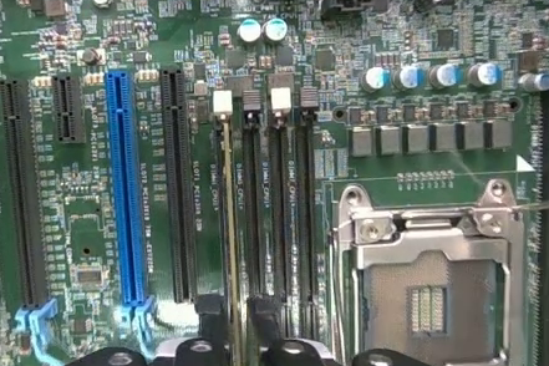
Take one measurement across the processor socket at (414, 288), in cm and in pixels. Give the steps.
True size ≈ 7.6 cm
Edges: (333, 288), (523, 288)
Size in pixels = 523 − 333 = 190 px
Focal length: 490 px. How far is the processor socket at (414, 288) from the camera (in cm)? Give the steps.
Depth = focal length × true size / size in pixels = 490 × 7.6 / 190 = 19.6 cm
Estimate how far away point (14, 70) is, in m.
0.192
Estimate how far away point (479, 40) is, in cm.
18.5
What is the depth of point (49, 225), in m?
0.199
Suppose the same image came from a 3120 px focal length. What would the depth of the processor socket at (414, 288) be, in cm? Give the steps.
Depth = focal length × true size / size in pixels = 3120 × 7.6 / 190 = 124.8 cm
